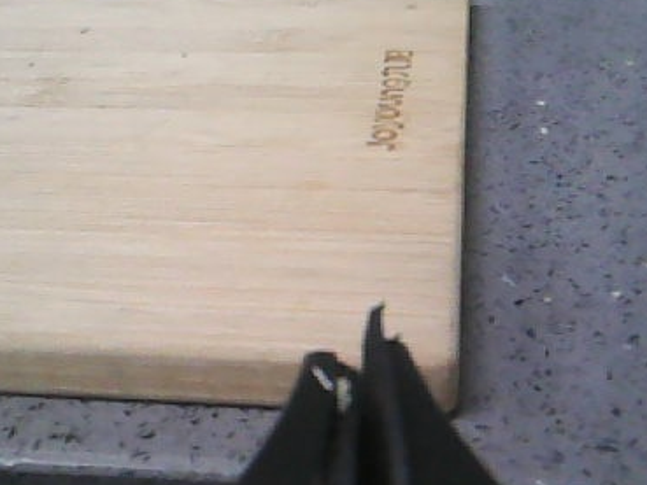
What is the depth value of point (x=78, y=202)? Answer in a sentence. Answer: The distance from the camera to point (x=78, y=202) is 240 mm.
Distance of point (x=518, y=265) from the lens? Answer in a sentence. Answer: Seen from the camera, point (x=518, y=265) lies at a depth of 229 mm.
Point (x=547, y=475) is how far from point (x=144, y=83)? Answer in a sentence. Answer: A straight line from point (x=144, y=83) to point (x=547, y=475) would be 191 mm long.
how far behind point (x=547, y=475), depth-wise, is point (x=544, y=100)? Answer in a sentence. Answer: The distance from the camera to point (x=544, y=100) minus the distance to point (x=547, y=475) comes out to 126 mm.
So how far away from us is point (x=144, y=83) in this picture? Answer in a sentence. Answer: The estimated depth of point (x=144, y=83) from the camera is 298 mm.
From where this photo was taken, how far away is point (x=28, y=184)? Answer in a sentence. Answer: The range from the camera to point (x=28, y=184) is 249 mm.
